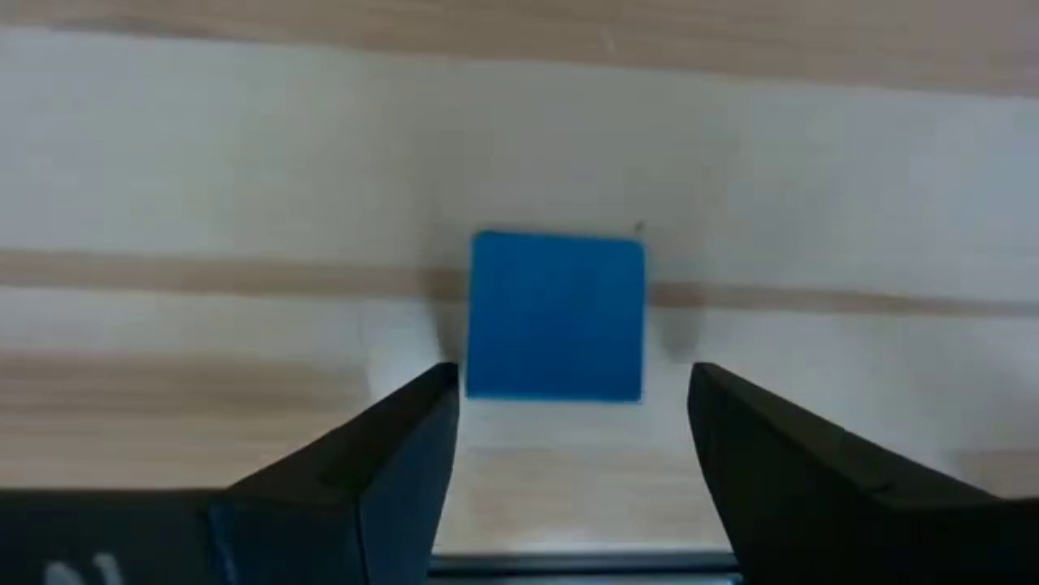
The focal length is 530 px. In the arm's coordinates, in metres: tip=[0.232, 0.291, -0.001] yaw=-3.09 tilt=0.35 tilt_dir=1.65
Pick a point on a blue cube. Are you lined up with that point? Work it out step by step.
Blue cube: pixel (556, 317)
Spot straight below the gripper: (575, 374)
Error right in the picture ≈ -0.006 m
Error up in the picture ≈ 0.025 m
Picture right, in the arm's axes = (cos(yaw), sin(yaw)) = (cos(-3.09), sin(-3.09)) = (-0.999, -0.052)
Picture up, in the arm's axes = (-sin(yaw), cos(yaw)) = (0.052, -0.999)
Move = error right × picture right + error up × picture up = -0.006 × (-0.999, -0.052) + 0.025 × (0.052, -0.999) = (0.007, -0.025) m
Target = tip + move = (0.232, 0.291) + (0.007, -0.025) = (0.239, 0.266) m
Length of the move = √(0.007² + (-0.025)²) = 0.026 m
Lined up (within 0.02 m)? 0.026 ≥ 0.02, so no
